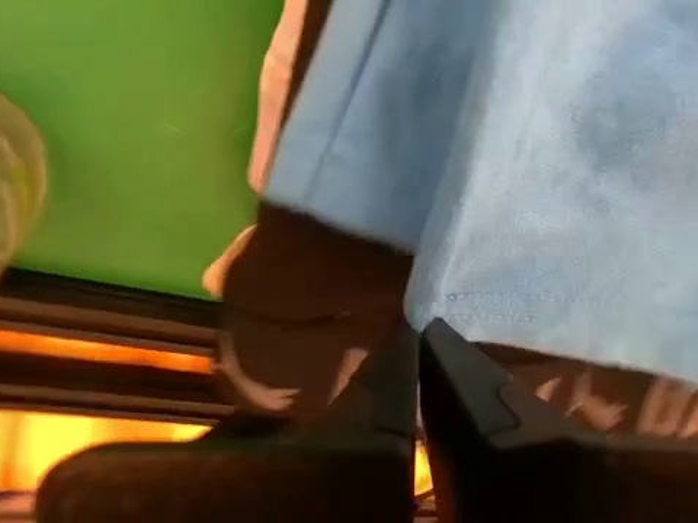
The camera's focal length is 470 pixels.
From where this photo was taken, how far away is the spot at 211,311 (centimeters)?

23.6 cm

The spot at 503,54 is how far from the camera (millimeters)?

115 mm

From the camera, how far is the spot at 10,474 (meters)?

0.287 m

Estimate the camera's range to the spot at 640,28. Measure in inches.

5.1 in

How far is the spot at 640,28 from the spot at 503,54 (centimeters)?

4.9 cm

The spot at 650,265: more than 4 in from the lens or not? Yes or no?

Yes

